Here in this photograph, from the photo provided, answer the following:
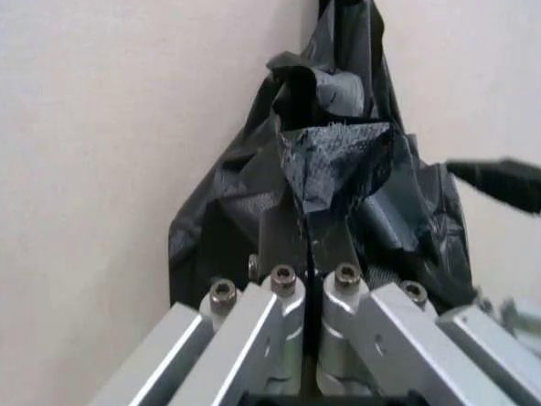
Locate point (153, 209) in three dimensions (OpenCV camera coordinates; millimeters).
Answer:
(-95, 4, 240)

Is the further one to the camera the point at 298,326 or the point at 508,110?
the point at 508,110

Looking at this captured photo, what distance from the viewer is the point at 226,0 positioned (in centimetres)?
22.2

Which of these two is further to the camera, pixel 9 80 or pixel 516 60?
pixel 516 60

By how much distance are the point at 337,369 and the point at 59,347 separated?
0.796 ft

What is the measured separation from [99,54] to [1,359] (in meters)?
0.186

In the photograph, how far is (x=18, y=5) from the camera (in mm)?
171

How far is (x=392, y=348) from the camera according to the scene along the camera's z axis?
0.238ft

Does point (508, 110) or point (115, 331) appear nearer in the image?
point (115, 331)

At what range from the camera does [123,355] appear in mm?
263

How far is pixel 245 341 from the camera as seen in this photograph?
2.75 inches

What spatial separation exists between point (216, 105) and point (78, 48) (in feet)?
0.317

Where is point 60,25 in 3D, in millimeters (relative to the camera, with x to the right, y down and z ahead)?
(-131, -83, 182)

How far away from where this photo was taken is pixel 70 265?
223 mm

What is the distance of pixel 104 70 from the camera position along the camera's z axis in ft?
0.654

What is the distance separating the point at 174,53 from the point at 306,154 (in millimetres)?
149

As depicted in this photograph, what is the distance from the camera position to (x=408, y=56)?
1.046 ft
